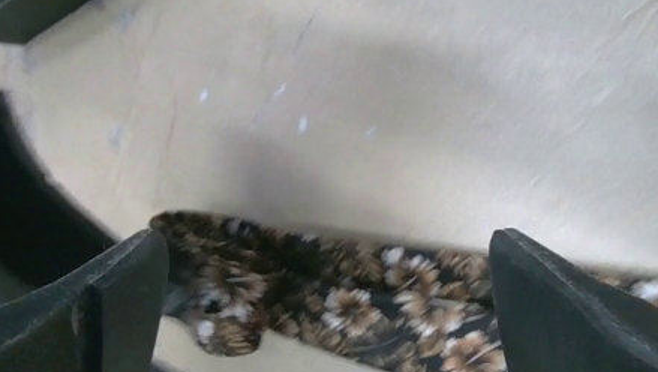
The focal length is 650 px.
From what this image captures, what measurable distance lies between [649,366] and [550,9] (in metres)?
0.176

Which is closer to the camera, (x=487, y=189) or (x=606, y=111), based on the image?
(x=606, y=111)

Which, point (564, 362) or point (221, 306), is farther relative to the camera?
point (221, 306)

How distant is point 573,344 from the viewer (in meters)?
0.100

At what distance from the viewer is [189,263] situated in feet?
0.976

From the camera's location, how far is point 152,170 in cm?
37.3

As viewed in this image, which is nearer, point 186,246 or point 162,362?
point 186,246

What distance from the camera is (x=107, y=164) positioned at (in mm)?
401

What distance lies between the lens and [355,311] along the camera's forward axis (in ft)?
0.895

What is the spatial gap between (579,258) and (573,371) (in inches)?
5.23

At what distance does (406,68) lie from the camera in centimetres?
26.4

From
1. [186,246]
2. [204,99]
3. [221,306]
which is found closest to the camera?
[221,306]

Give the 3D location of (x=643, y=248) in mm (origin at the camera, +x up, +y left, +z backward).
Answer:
(-20, -102, -210)

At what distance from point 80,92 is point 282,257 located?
20.3 centimetres

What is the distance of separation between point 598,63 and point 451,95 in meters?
0.056

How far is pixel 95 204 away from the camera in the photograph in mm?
411

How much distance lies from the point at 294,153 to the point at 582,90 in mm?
133

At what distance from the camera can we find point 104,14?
0.396 metres

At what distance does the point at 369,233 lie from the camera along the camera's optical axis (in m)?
0.279

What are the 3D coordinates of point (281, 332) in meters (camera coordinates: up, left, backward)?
(-0.068, 0.023, -0.306)

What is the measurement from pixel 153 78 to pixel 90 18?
7.6cm

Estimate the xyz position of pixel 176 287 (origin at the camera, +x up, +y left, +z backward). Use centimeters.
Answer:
(-4.5, 6.8, -28.9)

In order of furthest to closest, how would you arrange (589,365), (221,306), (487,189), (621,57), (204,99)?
(204,99) → (221,306) → (487,189) → (621,57) → (589,365)
